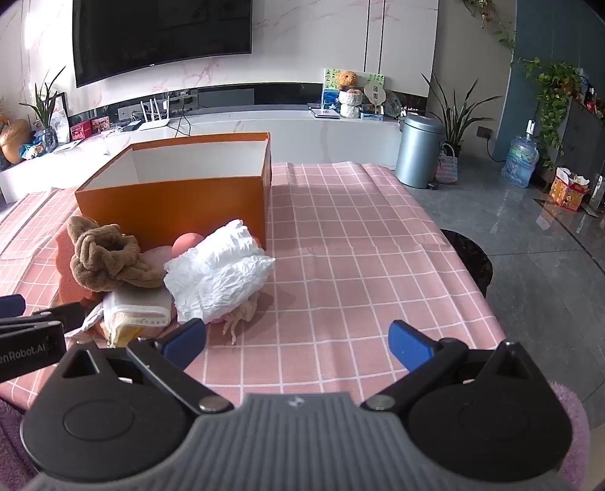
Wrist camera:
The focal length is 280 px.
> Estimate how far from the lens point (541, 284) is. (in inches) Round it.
It's 37 inches away.
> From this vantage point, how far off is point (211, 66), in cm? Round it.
Maybe 141 centimeters.
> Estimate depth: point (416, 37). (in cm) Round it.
Depth: 132 centimeters.
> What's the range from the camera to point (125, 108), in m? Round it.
Close to 1.46 meters.
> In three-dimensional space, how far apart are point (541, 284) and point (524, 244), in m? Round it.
~0.31 meters
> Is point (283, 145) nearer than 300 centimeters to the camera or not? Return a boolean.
True
